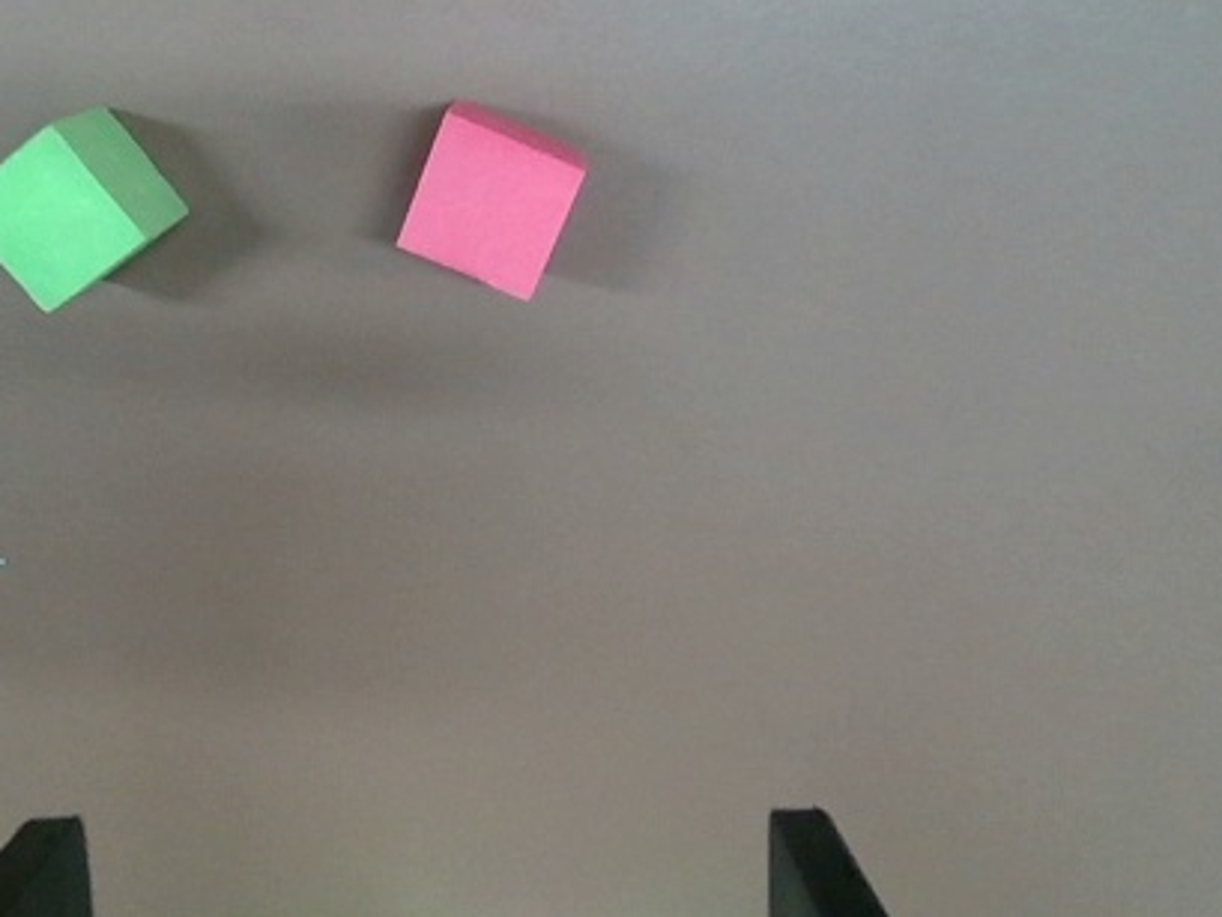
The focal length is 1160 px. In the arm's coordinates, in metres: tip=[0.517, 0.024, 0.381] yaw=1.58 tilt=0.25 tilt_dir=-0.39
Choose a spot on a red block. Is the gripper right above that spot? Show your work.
Red block: pixel (494, 201)
Spot straight below the gripper: (559, 247)
Gap right in the image ≈ -0.024 m
Gap up in the image ≈ 0.032 m
Image right, in the arm's axes = (cos(yaw), sin(yaw)) = (cos(1.58), sin(1.58)) = (-0.009, 1.000)
Image up, in the arm's axes = (-sin(yaw), cos(yaw)) = (-1.000, -0.009)
Move = gap right × image right + gap up × image up = -0.024 × (-0.009, 1.000) + 0.032 × (-1.000, -0.009) = (-0.032, -0.024) m
New position = tip + move = (0.517, 0.024) + (-0.032, -0.024) = (0.485, 0.000) m
Length of the move = √((-0.032)² + (-0.024)²) = 0.040 m
Lined up (within 0.02 m)? 0.040 ≥ 0.02, so no
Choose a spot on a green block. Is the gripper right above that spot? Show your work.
Green block: pixel (73, 207)
Spot straight below the gripper: (559, 247)
Gap right in the image ≈ -0.198 m
Gap up in the image ≈ 0.030 m
Image right, in the arm's axes = (cos(yaw), sin(yaw)) = (cos(1.58), sin(1.58)) = (-0.009, 1.000)
Image up, in the arm's axes = (-sin(yaw), cos(yaw)) = (-1.000, -0.009)
Move = gap right × image right + gap up × image up = -0.198 × (-0.009, 1.000) + 0.030 × (-1.000, -0.009) = (-0.028, -0.198) m
New position = tip + move = (0.517, 0.024) + (-0.028, -0.198) = (0.489, -0.174) m
Length of the move = √((-0.028)² + (-0.198)²) = 0.200 m
Lined up (within 0.02 m)? 0.200 ≥ 0.02, so no
